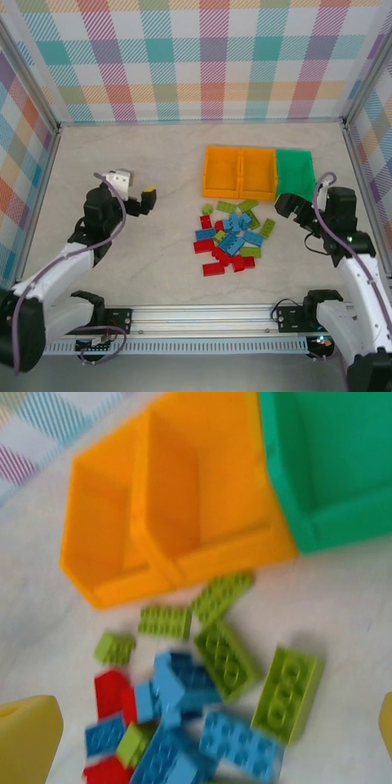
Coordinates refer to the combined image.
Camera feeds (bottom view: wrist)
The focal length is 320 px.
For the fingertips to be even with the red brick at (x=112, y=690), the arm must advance 18 centimetres.
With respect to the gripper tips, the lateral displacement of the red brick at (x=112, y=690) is 11 centimetres to the left.
